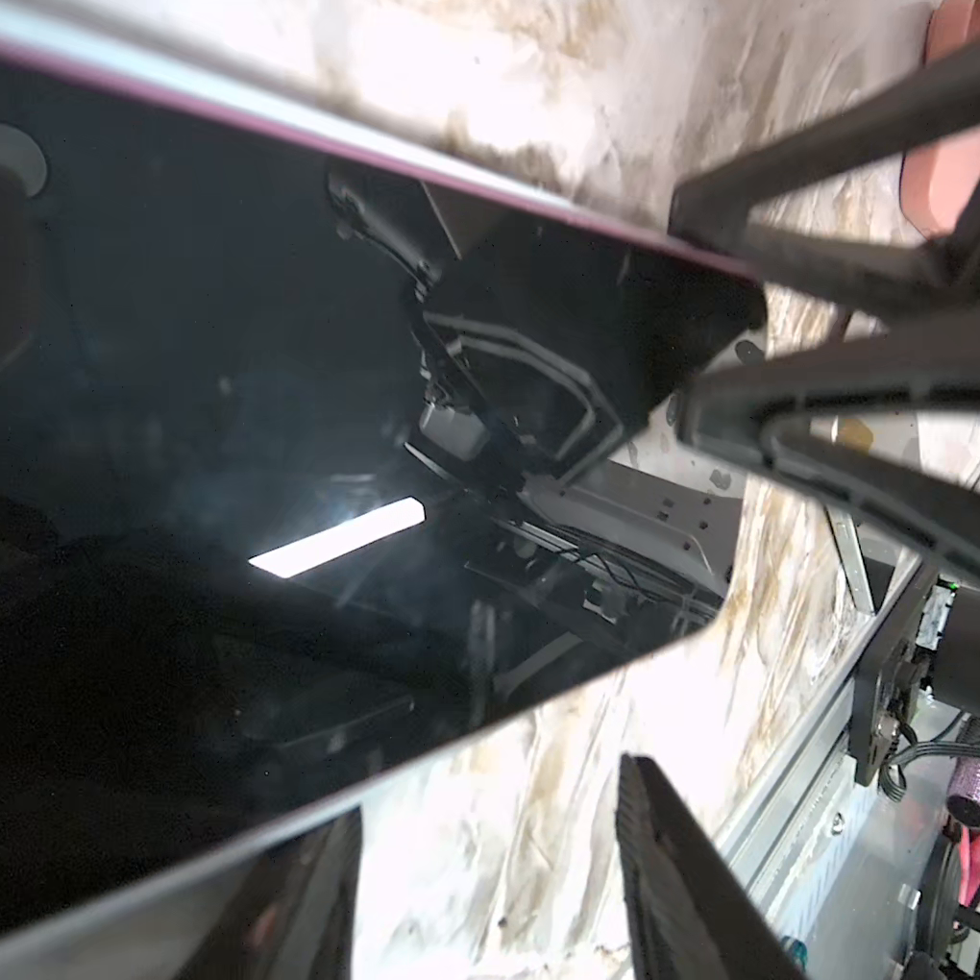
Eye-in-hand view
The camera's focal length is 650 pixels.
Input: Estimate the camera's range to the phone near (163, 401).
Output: 6.9 centimetres
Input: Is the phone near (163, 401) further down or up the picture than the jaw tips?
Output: up
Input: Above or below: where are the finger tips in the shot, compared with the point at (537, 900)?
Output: above
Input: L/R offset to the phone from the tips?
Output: left by 3.3 centimetres
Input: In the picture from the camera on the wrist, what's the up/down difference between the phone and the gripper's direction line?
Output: up by 6.0 centimetres
